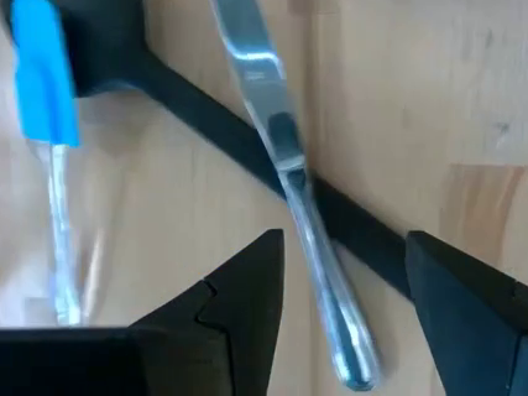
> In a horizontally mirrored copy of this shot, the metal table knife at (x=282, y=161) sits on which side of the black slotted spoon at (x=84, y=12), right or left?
Left.
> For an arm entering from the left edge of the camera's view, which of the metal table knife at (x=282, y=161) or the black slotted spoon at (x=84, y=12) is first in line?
The black slotted spoon.
